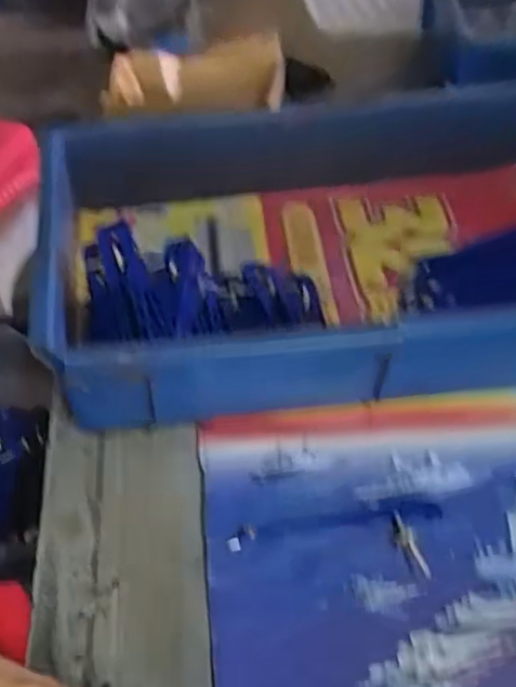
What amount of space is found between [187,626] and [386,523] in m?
0.14

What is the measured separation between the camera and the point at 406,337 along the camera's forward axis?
40.8 cm

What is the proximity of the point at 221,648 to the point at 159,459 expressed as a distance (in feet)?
0.44

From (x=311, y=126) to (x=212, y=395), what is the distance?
292mm

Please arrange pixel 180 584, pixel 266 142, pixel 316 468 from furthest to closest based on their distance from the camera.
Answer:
pixel 266 142 > pixel 316 468 > pixel 180 584

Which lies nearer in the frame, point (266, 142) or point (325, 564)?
point (325, 564)

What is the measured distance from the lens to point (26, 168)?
117.7cm

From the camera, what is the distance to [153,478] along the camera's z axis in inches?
16.08

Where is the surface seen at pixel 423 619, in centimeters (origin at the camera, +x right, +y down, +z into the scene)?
(9.0, 15.1, 34.7)

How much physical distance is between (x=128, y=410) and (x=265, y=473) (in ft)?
0.31

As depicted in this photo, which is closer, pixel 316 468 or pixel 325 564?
pixel 325 564

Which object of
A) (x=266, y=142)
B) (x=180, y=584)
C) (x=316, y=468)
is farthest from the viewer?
(x=266, y=142)

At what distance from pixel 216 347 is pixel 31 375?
15.80 inches

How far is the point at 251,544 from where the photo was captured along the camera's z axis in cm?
37.7

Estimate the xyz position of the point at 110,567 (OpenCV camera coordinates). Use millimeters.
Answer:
(-85, 129, 359)

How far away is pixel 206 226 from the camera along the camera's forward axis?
62.3cm

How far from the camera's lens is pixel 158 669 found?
0.32 metres

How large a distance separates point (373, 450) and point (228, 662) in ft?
0.57

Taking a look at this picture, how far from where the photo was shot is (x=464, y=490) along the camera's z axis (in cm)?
41.8

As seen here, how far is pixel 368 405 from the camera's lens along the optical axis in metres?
0.46

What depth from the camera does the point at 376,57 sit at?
0.98m

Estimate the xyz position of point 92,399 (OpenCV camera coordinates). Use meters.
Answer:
(-0.103, 0.037, 0.409)
